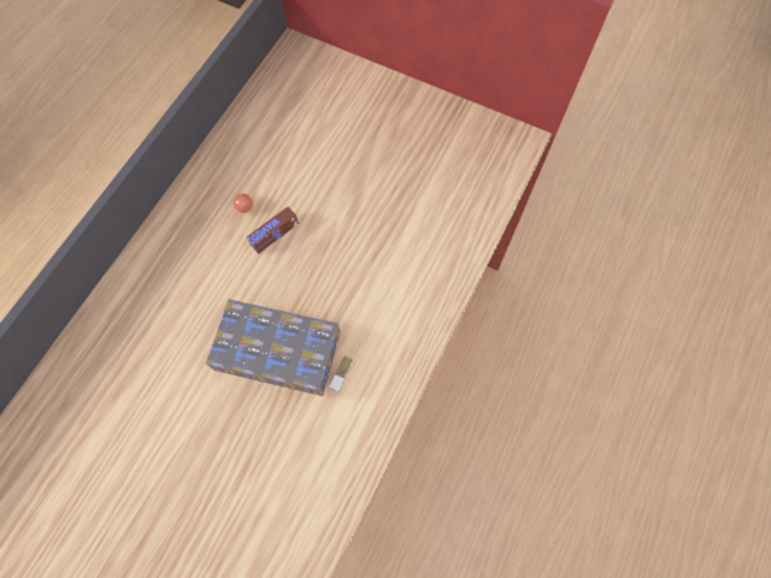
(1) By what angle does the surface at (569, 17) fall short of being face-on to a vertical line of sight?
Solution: approx. 90 degrees
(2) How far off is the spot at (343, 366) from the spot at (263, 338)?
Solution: approx. 0.164 m
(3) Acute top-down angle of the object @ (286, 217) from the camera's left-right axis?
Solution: approx. 41 degrees
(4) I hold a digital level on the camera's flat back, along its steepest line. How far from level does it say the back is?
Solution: approx. 21 degrees
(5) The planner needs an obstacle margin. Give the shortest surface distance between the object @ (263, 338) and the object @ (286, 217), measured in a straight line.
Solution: approx. 0.127 m
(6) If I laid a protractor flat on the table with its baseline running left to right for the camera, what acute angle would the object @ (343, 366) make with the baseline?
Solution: approx. 65 degrees
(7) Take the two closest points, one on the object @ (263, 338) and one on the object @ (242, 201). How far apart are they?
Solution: approx. 0.213 m
